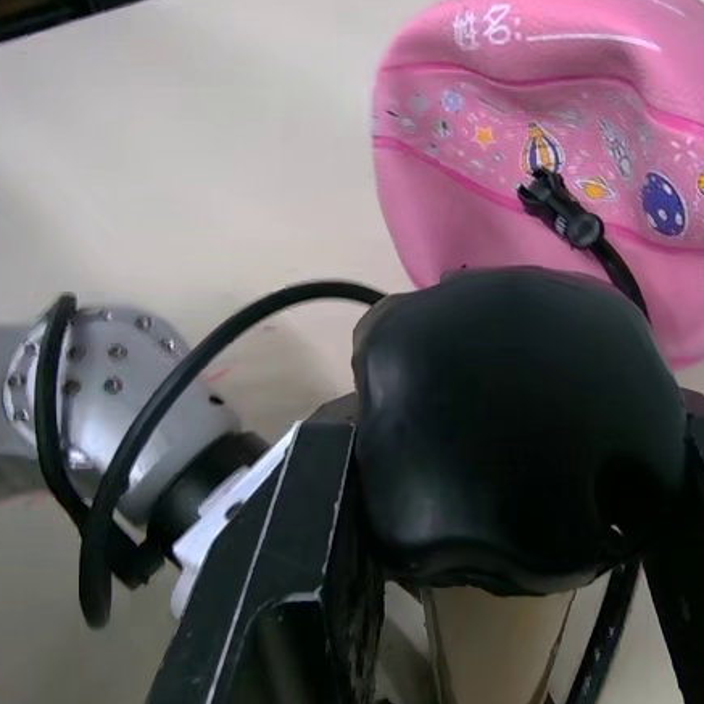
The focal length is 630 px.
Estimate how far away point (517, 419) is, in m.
0.067
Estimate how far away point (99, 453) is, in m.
0.192
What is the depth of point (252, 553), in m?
0.060
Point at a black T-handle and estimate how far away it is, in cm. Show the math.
Position in the image: (516, 414)
Edges: (356, 434), (686, 428)
Size in pixels = √((686 - 356)² + (434 - 428)²) = 330 px
Real size ≈ 3.7 cm
Depth = focal length × real size / size in pixels = 630 × 3.7 / 330 = 7.1 cm
